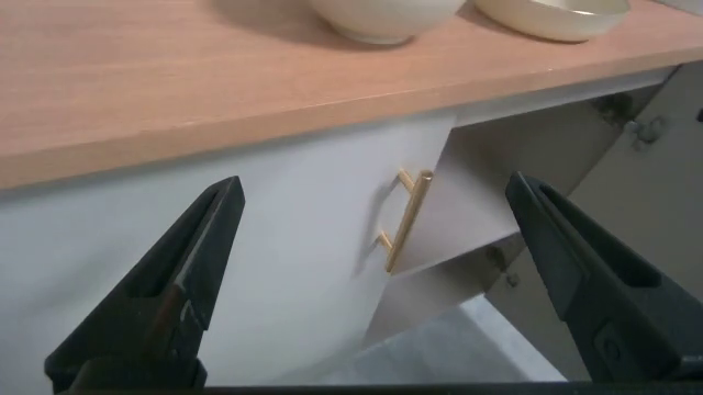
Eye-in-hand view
1. Of the two, the point at (x=378, y=238) and the point at (x=346, y=22), which is closest to the camera?
the point at (x=346, y=22)
2. Depth of the point at (x=230, y=286) minus depth of the point at (x=209, y=85)?
12.8 cm
3. From the camera's viewpoint, is the point at (x=277, y=219) closer in than the point at (x=189, y=172)?
nope
